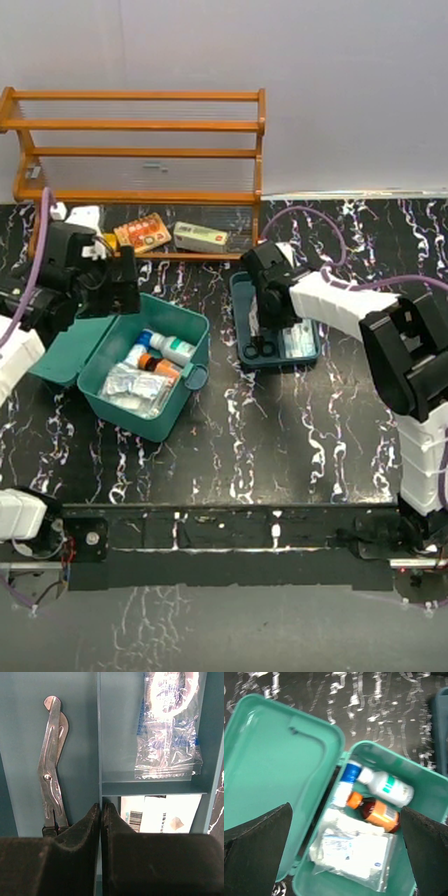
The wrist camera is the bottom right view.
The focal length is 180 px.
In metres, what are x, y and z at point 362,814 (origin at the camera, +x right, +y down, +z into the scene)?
(0.046, 0.053, 0.318)

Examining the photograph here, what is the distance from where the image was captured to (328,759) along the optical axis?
25.8cm

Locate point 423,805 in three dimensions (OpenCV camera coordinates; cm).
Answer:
(14.1, 3.5, 28.6)

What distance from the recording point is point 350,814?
343 mm

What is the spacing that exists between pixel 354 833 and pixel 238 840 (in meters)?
0.227

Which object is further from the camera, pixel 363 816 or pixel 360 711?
pixel 360 711

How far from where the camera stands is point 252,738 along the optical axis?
0.878ft

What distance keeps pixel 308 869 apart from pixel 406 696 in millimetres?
358

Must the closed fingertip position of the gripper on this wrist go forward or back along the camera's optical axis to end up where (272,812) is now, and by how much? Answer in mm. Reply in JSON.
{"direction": "back", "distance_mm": 26}

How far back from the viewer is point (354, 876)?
280mm

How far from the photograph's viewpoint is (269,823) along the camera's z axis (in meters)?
0.110

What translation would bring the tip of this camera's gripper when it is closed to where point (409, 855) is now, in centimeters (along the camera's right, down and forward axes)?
(4.3, 2.8, -2.9)

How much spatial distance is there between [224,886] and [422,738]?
0.380 m

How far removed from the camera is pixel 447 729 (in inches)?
14.10

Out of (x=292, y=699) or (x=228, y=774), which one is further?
(x=292, y=699)

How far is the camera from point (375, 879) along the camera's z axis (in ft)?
0.907

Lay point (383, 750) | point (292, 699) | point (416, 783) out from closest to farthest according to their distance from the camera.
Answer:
point (383, 750)
point (416, 783)
point (292, 699)

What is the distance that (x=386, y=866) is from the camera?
0.281 metres

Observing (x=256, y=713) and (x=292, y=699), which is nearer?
(x=256, y=713)

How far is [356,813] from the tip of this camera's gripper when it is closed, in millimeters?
200

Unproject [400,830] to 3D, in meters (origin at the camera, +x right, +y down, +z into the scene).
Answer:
(0.112, 0.081, 0.310)

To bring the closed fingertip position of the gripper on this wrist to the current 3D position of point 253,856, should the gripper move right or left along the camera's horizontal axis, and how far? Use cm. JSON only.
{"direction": "left", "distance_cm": 4.8}

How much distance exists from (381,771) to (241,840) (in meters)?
0.271

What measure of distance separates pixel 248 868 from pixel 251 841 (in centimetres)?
1.2

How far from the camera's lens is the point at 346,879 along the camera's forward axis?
296 mm

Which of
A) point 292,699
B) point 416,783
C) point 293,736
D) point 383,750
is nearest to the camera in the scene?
point 383,750

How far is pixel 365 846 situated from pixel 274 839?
0.195 m
